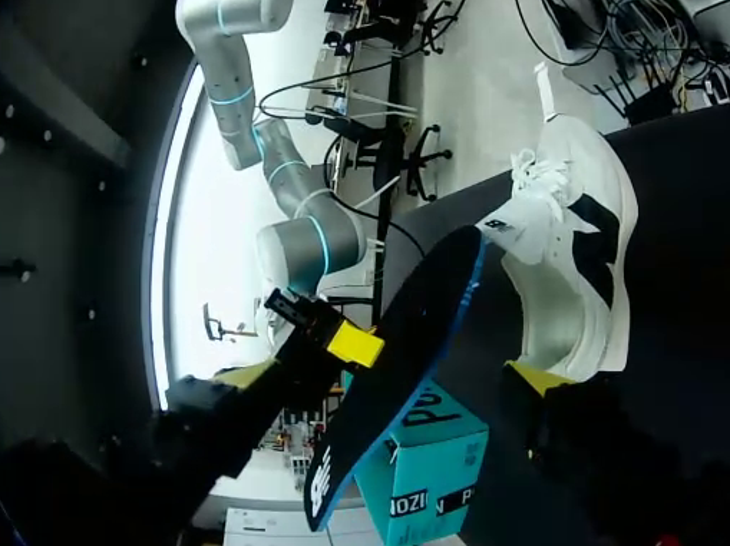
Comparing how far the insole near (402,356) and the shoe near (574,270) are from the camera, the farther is the shoe.
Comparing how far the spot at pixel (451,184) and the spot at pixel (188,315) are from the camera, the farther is the spot at pixel (188,315).
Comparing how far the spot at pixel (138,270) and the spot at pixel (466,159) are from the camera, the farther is the spot at pixel (138,270).
